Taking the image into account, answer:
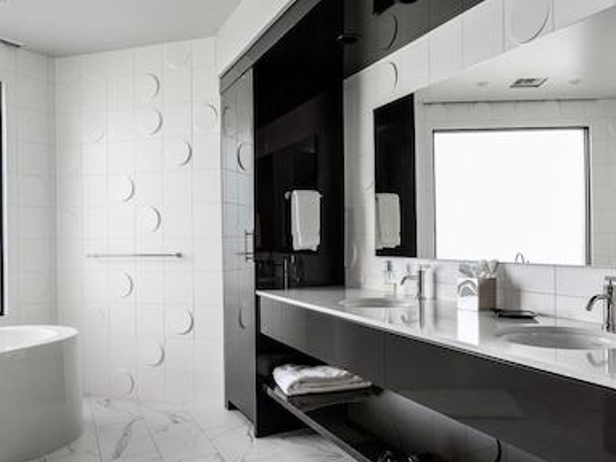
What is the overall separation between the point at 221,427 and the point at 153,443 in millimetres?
400

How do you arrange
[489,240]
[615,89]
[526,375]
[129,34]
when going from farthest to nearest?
1. [129,34]
2. [489,240]
3. [615,89]
4. [526,375]

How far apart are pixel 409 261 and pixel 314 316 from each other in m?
0.56

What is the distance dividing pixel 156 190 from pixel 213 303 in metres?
0.89

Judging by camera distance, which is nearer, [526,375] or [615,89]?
[526,375]

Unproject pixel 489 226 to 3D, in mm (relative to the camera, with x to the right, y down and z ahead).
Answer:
(723, -18, 1986)

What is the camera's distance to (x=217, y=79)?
3.54m

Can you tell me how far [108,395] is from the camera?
3.76 metres

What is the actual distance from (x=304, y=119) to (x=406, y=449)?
1812 mm

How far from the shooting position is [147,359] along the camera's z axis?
3.67 metres

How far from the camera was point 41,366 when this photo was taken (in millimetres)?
2736

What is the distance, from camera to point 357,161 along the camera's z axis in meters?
2.85

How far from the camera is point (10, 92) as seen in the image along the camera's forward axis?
370 centimetres

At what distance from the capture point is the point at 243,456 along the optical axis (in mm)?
2598

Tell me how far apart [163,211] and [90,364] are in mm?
1266

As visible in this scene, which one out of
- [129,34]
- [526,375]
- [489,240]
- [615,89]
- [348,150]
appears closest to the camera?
[526,375]

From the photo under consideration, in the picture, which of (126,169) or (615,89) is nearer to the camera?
(615,89)

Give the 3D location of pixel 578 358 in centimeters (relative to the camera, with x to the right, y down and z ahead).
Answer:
(60, 28, 110)

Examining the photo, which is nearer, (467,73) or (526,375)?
(526,375)

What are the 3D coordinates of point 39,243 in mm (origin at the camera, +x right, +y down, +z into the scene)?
(-1946, 97, 3833)

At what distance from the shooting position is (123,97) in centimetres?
377

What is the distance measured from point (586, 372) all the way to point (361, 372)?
98cm

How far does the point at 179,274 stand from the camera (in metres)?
3.62
